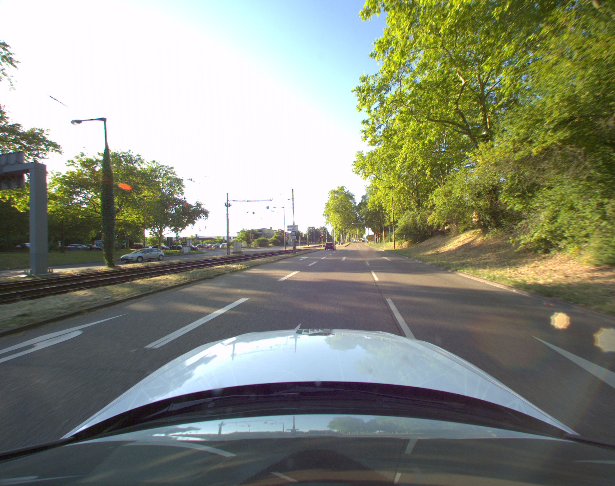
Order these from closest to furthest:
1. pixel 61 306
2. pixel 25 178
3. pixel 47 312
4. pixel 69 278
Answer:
1. pixel 47 312
2. pixel 61 306
3. pixel 69 278
4. pixel 25 178

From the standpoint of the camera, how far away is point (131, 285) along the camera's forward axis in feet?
24.8

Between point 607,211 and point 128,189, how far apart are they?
43746mm

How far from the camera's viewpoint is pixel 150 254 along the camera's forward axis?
2510cm

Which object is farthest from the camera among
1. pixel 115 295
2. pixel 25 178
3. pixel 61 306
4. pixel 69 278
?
pixel 25 178

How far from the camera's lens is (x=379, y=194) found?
49.6 m

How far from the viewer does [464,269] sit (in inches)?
414

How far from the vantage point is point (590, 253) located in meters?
7.69

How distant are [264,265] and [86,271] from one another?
1011 centimetres

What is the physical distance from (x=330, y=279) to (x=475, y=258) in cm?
984

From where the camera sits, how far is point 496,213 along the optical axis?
16967mm

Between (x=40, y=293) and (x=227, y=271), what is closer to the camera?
(x=40, y=293)

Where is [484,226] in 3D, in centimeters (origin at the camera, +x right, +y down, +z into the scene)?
(1339, -115, 1785)

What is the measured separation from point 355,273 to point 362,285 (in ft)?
10.6

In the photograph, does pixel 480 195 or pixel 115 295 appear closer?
pixel 115 295

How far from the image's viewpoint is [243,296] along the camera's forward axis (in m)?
6.48

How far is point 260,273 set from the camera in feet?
37.6

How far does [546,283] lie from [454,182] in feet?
42.4

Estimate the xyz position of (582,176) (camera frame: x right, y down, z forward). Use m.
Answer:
(8.98, -2.13, 7.63)

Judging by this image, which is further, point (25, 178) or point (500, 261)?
point (25, 178)

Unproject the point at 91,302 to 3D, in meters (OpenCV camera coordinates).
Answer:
(-5.34, 1.45, 5.57)

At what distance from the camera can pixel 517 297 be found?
5966 millimetres

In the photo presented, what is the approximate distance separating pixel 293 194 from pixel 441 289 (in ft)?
77.8
